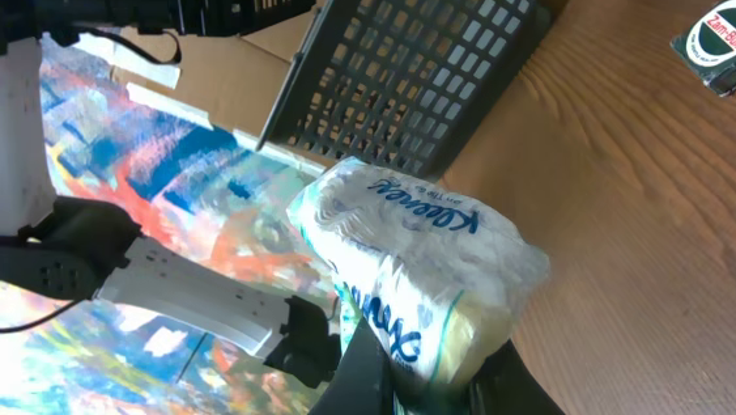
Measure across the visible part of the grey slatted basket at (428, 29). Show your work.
Physical size ≈ 27.2 cm
Edges: (315, 17), (492, 103)
Size in the image = √((492 − 315)² + (103 − 17)²) = 197 px
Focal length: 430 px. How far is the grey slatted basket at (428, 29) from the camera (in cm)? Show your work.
Distance from the camera = focal length × physical size ÷ size in the image = 430 × 27.2 ÷ 197 = 59.4 cm
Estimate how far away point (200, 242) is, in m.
1.115
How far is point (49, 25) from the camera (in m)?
0.330
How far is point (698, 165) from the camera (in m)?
0.309
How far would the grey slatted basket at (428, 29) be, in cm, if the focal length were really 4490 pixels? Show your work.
Distance from the camera = focal length × physical size ÷ size in the image = 4490 × 27.2 ÷ 197 = 619.9 cm
